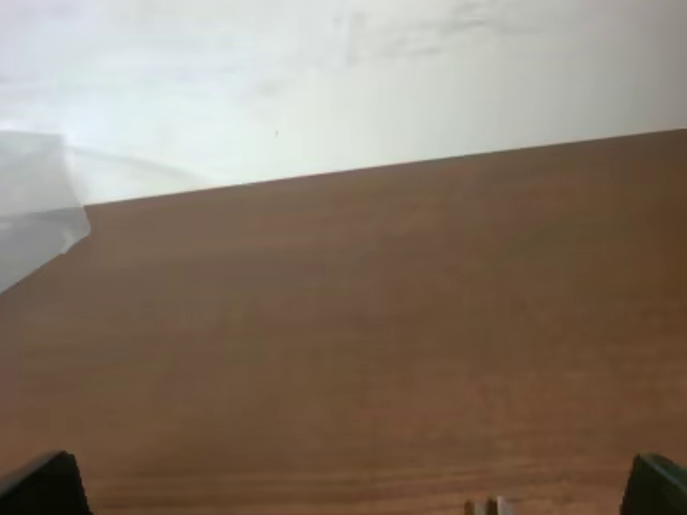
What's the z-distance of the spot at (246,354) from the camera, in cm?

38.4 centimeters.

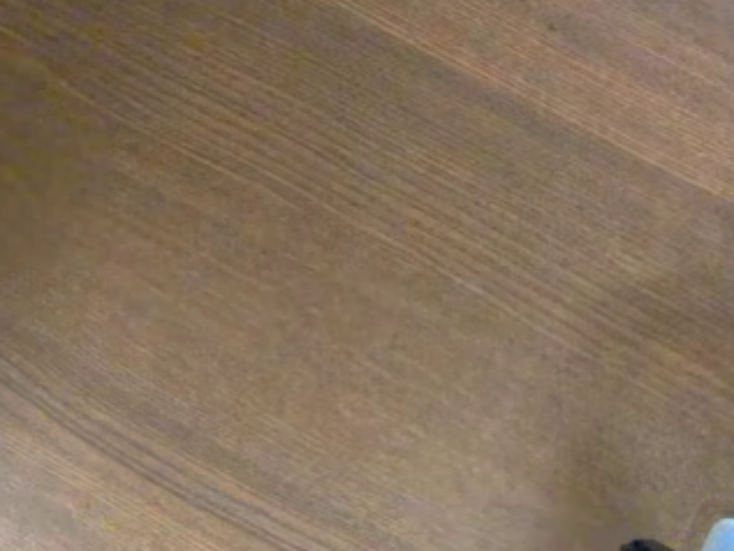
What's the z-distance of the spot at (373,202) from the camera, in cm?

40.5 centimeters.

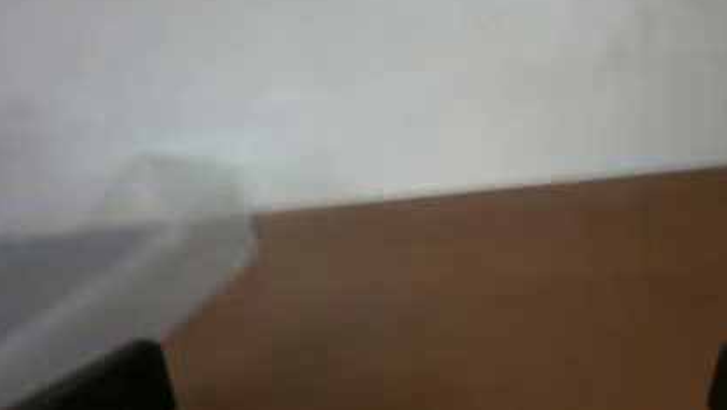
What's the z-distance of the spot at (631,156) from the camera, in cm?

58.0 centimeters.

